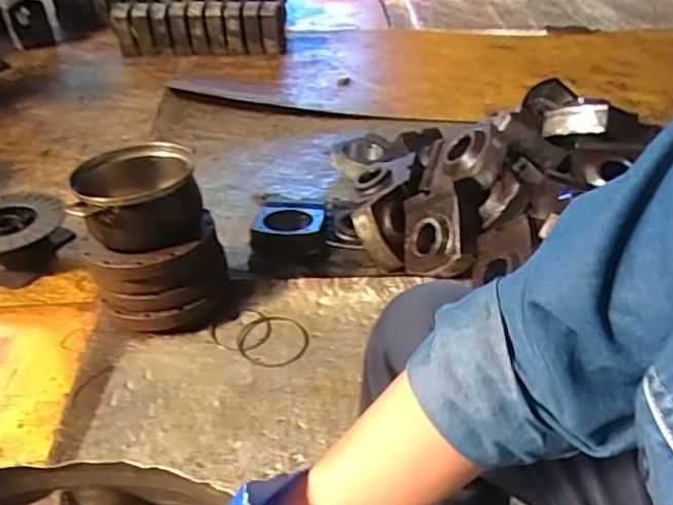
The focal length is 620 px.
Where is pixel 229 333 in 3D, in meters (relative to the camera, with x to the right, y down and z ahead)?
(-0.215, 0.165, 1.255)

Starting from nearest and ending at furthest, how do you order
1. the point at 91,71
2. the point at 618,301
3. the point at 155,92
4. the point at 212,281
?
the point at 618,301 → the point at 212,281 → the point at 155,92 → the point at 91,71

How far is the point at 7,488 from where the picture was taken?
0.57 meters

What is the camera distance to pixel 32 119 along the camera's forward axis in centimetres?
232.6

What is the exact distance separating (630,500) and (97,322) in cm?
112.7

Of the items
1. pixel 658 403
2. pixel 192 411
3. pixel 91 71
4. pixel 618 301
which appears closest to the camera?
pixel 658 403

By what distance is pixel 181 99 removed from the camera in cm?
211.8

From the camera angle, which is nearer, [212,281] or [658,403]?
[658,403]

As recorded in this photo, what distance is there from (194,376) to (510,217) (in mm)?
728

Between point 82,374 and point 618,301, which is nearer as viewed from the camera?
point 618,301

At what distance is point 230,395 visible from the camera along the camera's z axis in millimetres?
1140

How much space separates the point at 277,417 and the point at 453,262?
502 millimetres

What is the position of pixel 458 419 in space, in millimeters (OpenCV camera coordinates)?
(75, 102, 366)

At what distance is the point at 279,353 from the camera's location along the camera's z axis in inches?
48.26

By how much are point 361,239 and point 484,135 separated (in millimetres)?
373

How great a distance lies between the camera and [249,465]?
1013 mm

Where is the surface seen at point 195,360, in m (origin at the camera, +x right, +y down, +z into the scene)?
(-0.273, 0.213, 1.208)

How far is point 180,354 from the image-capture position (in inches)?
47.91

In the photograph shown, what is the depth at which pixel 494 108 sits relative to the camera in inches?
90.27

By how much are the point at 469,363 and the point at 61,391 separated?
104.2cm

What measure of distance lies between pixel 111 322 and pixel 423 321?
0.91 metres

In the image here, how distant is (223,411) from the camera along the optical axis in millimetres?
1113

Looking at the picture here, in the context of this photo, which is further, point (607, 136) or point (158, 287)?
point (607, 136)
